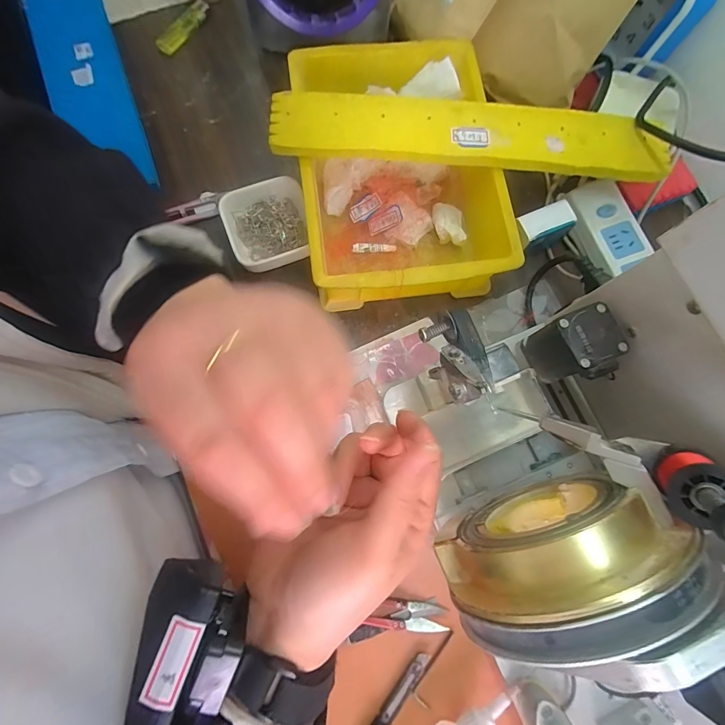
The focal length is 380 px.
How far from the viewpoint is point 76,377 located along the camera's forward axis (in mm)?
244

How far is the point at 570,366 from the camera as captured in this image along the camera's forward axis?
0.27 meters

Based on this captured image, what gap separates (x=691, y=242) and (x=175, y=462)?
396 mm

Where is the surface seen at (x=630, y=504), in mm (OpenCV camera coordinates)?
(117, 62, 165)

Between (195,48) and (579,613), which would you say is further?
(195,48)

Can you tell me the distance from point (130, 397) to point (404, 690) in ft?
1.07

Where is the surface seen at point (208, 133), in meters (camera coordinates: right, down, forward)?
(-0.175, -0.260, 0.431)

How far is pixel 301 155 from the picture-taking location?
0.33 m

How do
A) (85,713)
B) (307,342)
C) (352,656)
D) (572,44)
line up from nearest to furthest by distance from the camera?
(307,342), (85,713), (352,656), (572,44)

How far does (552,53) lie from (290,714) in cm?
53.7

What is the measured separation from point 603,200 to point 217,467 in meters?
0.43

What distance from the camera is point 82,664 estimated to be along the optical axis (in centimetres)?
16.8

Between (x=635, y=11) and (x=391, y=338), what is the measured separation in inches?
15.85

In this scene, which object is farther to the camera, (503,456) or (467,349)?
(503,456)

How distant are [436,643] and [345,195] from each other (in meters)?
0.42

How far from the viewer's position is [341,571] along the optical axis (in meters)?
0.17

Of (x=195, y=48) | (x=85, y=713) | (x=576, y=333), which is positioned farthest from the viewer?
(x=195, y=48)

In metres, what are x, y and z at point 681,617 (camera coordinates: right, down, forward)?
(0.120, 0.096, 0.142)

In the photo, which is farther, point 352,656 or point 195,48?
point 195,48

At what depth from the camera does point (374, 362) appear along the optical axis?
1.217ft

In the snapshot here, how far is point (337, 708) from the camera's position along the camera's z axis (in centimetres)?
30.6

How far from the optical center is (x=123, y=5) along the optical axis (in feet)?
1.46

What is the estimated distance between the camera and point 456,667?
0.32 m
